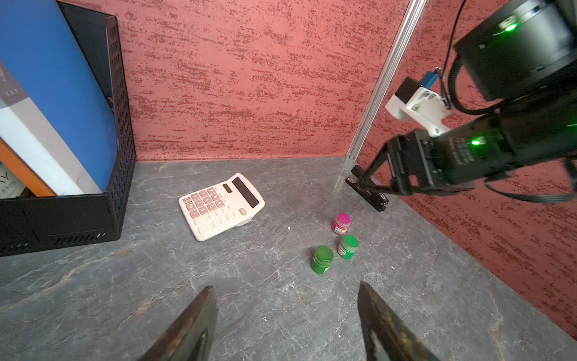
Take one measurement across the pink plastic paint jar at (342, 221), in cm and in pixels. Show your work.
Actual size ≈ 4.7 cm
Endpoints: (336, 233), (346, 214)
Apparent size = √((346 - 336)² + (233 - 214)²) = 21 px
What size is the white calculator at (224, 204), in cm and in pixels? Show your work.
Actual size ≈ 14.7 cm
Endpoints: (186, 221), (257, 191)
Apparent size = √((257 - 186)² + (221 - 191)²) = 77 px
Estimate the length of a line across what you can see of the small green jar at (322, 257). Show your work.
Actual size ≈ 4.7 cm
Endpoints: (316, 272), (327, 247)
Apparent size = √((327 - 316)² + (272 - 247)²) = 27 px
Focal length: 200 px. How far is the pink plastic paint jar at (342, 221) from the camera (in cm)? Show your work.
Distance from the camera = focal length · actual size / apparent size = 200 · 4.7 / 21 = 44.8 cm
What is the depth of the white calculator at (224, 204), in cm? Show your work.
Distance from the camera = focal length · actual size / apparent size = 200 · 14.7 / 77 = 38.2 cm
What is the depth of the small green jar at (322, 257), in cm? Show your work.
Distance from the camera = focal length · actual size / apparent size = 200 · 4.7 / 27 = 34.8 cm
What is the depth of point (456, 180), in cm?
21.4
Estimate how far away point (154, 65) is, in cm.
44.1
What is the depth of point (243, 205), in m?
0.42
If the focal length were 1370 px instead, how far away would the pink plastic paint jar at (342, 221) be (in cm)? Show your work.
Distance from the camera = focal length · actual size / apparent size = 1370 · 4.7 / 21 = 306.6 cm
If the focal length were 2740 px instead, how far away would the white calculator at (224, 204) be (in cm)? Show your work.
Distance from the camera = focal length · actual size / apparent size = 2740 · 14.7 / 77 = 523.1 cm
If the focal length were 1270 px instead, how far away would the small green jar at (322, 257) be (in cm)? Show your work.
Distance from the camera = focal length · actual size / apparent size = 1270 · 4.7 / 27 = 221.1 cm
